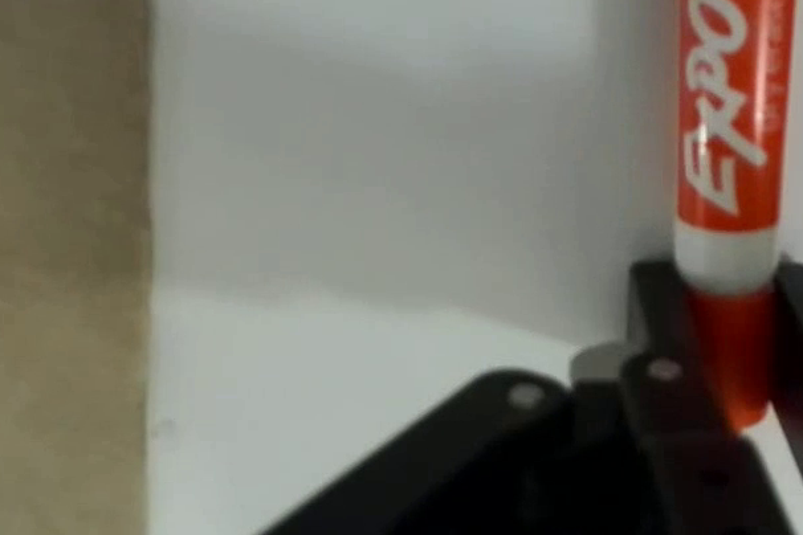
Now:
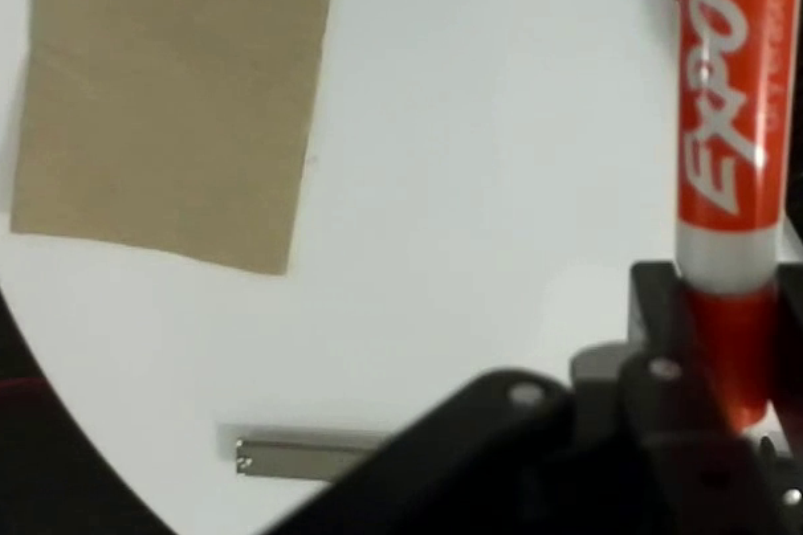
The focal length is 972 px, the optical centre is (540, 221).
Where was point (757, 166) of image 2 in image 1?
moved
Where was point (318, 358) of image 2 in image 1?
out of view
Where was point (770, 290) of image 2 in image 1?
on the gripper
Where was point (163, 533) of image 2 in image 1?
out of view
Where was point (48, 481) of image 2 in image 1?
out of view
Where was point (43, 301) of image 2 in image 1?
out of view
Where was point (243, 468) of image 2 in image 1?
out of view
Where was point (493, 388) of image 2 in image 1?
on the gripper
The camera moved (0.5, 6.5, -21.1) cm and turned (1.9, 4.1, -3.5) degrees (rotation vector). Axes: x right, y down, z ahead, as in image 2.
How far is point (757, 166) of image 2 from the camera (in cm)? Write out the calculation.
Match in image 1: it moved, so can't triangulate
Depth by eye: about 14.6 cm
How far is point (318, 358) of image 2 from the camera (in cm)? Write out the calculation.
Match in image 1: out of view, so can't triangulate
Depth by eye: about 41.9 cm
